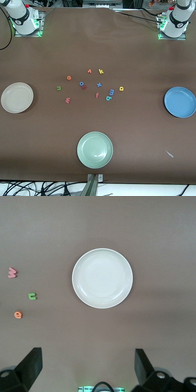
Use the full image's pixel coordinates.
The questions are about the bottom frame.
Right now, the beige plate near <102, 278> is 15.4 inches from the gripper tips.
